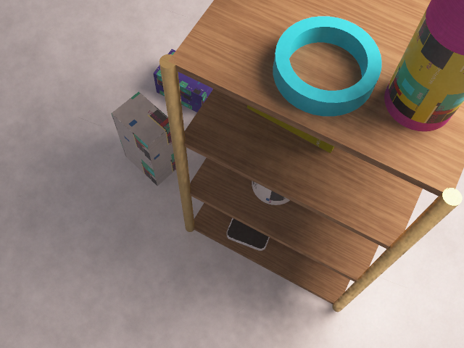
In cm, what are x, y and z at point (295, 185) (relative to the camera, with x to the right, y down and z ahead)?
(7.9, 1.5, 65.5)

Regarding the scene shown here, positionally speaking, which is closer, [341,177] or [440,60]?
[440,60]

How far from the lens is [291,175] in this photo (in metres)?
0.661

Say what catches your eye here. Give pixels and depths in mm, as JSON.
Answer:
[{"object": "box", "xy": [146, 137], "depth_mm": 876}]

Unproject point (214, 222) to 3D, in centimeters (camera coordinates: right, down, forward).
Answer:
(-3.1, 9.0, 97.7)

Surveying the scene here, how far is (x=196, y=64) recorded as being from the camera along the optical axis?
53.0 cm

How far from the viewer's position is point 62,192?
3.298 feet

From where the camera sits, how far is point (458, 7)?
1.252ft

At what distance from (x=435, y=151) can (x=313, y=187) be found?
0.187 m

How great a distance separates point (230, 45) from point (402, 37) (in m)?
0.180

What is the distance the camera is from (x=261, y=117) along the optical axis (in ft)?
2.283

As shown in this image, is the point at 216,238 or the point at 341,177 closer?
the point at 341,177

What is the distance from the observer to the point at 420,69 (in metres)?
0.440

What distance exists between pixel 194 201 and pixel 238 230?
10.7cm

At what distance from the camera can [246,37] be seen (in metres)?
0.546

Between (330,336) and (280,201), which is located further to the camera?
(330,336)

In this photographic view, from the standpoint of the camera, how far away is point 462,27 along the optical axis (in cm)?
38.4

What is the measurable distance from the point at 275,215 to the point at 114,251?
32.4cm
